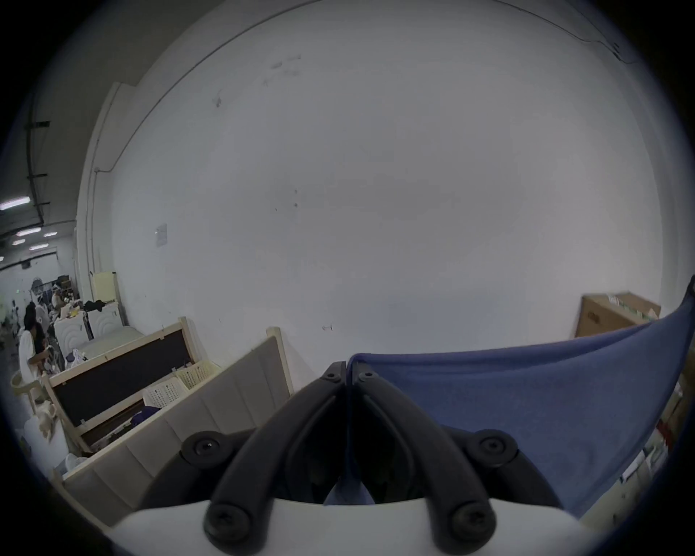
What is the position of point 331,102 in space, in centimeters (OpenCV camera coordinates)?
(-7.4, -77.9, 69.0)

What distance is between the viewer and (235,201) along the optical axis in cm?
91.3

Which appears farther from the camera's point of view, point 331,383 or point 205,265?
point 205,265

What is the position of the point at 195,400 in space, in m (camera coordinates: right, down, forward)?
(-0.478, 0.382, 0.454)

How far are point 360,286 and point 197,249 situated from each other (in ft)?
3.383

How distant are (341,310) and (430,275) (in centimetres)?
39.3

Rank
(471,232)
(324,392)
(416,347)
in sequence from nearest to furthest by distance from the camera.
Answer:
(324,392), (471,232), (416,347)

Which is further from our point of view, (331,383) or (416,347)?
(416,347)

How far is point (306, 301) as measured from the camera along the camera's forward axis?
0.906m

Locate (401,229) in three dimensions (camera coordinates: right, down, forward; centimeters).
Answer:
(20.3, -18.6, 74.0)

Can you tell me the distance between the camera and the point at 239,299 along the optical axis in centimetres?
101.7

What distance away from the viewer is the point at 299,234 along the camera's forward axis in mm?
853

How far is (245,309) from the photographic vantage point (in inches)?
40.03

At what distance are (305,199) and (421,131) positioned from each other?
55.4 cm

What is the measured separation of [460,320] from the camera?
29.20 inches

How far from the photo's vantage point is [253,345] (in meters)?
1.045

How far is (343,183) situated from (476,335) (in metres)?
0.827

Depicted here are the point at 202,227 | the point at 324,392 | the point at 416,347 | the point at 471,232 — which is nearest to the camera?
the point at 324,392

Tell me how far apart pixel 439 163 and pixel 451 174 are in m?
0.062

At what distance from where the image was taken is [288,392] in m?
0.958

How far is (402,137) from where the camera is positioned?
25.90 inches

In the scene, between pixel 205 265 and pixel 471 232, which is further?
pixel 205 265

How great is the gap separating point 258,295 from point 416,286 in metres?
0.745
